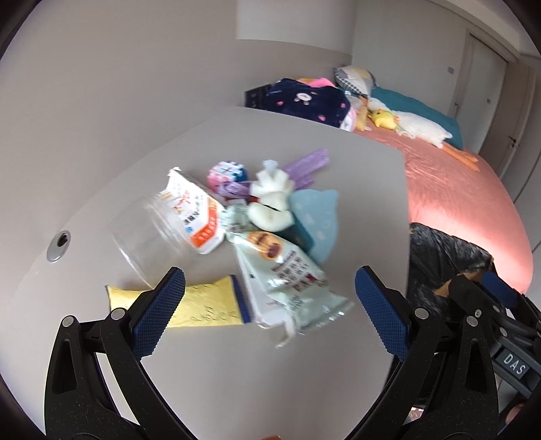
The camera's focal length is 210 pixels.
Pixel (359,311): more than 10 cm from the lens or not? Yes
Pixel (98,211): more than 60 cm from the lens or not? No
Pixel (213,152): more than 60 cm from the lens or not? No
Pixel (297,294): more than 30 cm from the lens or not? No
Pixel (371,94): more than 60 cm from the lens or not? Yes
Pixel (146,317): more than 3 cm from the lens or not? Yes
